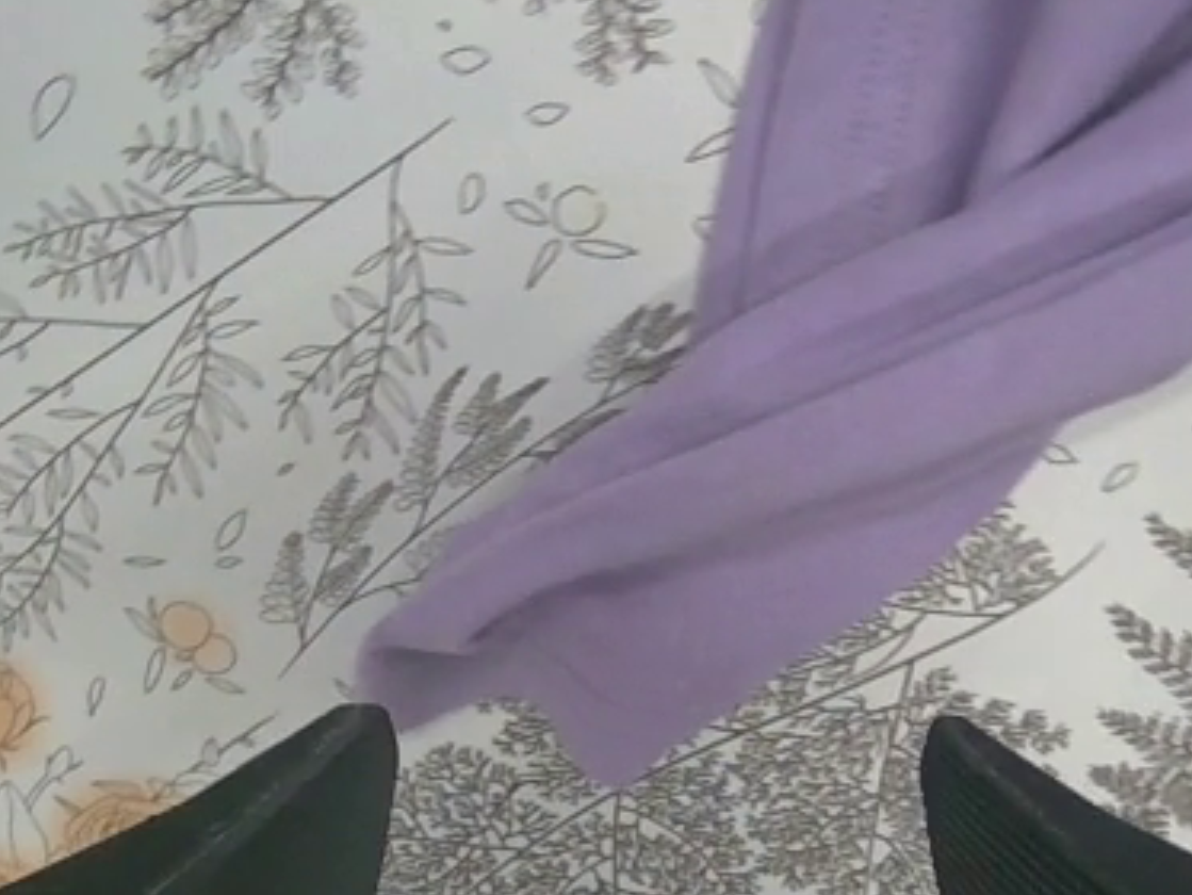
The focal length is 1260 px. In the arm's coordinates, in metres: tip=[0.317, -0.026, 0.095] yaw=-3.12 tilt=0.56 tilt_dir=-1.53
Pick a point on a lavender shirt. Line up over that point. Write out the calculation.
Lavender shirt: at (1113, 81)
Where the gripper would land: (658, 562)
Gap right in the picture ~ 0.066 m
Gap up in the picture ~ 0.077 m
Picture right, in the arm's axes = (cos(yaw), sin(yaw)) = (cos(-3.12), sin(-3.12)) = (-1.000, -0.022)
Picture up, in the arm's axes = (-sin(yaw), cos(yaw)) = (0.022, -1.000)
Move = gap right * picture right + gap up * picture up = 0.066 * (-1.000, -0.022) + 0.077 * (0.022, -1.000) = (-0.064, -0.078) m
Goal = tip + move = (0.317, -0.026) + (-0.064, -0.078) = (0.253, -0.104) m
Length of the move = sqrt((-0.064)**2 + (-0.078)**2) = 0.101 m
Lined up to begin with (within 0.02 m)? 0.101 >= 0.02, so no
